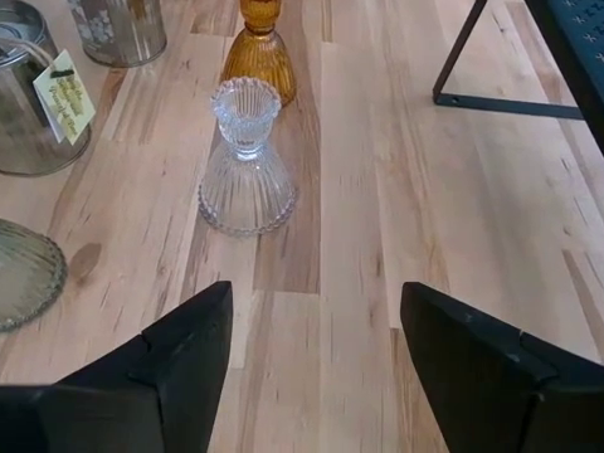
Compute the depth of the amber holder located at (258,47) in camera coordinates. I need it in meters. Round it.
~0.33 meters.
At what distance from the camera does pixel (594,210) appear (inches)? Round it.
~13 inches.
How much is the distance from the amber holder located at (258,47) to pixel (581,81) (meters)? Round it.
~0.23 meters.
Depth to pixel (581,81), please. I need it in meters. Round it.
~0.20 meters.
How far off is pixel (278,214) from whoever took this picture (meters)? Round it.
~0.29 meters.
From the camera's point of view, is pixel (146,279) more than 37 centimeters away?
No.
